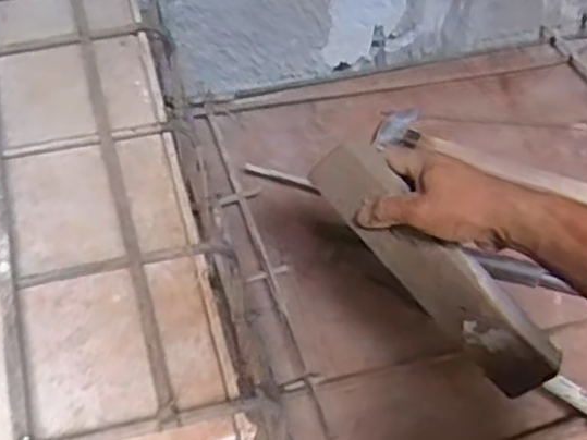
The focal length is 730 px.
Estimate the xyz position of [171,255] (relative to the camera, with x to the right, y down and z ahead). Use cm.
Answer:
(-10.0, 2.9, 59.7)

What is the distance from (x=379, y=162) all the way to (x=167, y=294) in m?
0.225

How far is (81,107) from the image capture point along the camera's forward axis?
692mm

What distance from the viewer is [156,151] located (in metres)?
0.660

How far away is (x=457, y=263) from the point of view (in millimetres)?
638

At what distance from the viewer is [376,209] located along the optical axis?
636 mm

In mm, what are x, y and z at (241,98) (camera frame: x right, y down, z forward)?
(-77, -179, 1079)

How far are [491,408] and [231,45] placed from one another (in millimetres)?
595

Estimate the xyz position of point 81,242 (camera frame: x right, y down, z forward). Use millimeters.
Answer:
(-175, 18, 597)

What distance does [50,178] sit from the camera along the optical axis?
644 mm

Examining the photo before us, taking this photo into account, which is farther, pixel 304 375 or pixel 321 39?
pixel 321 39

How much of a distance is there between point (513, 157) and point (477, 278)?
1.422 feet

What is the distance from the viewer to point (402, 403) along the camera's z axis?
81.0 cm

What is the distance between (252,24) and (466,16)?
356 millimetres

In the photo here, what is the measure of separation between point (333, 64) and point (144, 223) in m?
0.597

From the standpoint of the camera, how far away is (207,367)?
1.752ft

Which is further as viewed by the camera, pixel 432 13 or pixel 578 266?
pixel 432 13

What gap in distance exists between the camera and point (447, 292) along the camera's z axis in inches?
25.50

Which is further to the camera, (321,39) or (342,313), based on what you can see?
(321,39)

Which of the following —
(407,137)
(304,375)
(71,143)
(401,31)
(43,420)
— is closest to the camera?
(43,420)

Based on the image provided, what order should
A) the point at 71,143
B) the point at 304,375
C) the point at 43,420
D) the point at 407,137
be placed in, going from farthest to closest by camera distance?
the point at 407,137
the point at 304,375
the point at 71,143
the point at 43,420

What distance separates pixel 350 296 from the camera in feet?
2.968

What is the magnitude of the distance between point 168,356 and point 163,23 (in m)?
0.569
